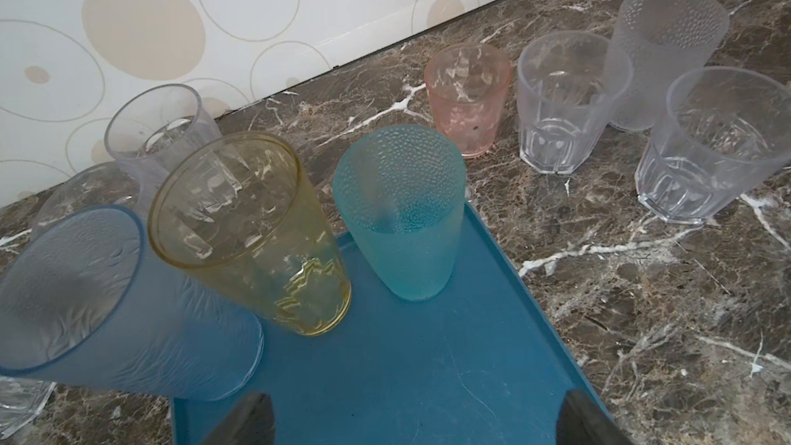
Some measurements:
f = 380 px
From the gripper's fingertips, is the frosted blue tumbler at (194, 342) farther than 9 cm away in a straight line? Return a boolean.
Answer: true
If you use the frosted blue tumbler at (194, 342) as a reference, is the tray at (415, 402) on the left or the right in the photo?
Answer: right
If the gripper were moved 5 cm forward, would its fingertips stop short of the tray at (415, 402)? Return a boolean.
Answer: true
